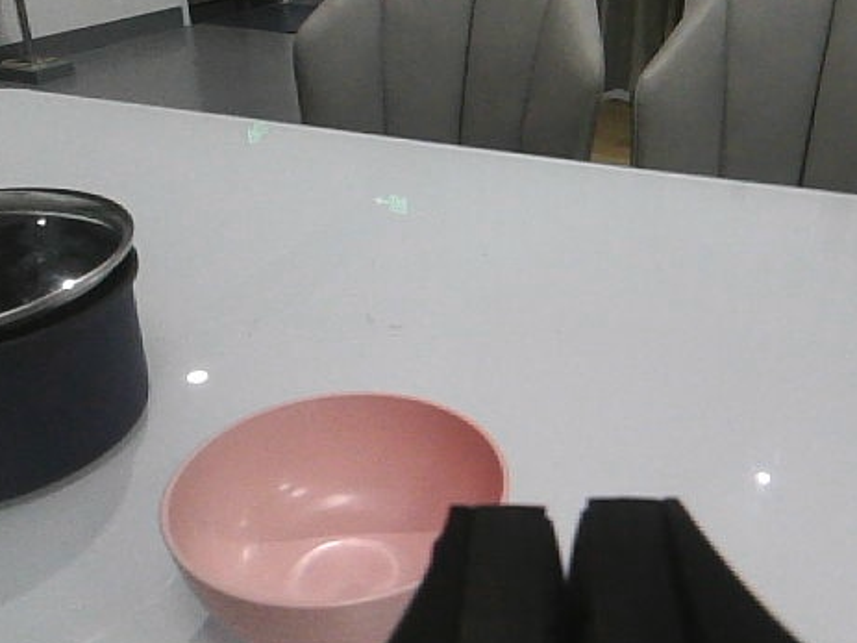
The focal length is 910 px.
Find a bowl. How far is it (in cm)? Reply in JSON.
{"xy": [304, 519], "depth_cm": 40.7}
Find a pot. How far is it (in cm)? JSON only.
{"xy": [50, 341], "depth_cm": 41.2}
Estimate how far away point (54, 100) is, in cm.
104.2
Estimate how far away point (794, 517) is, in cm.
45.7
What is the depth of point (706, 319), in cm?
64.2
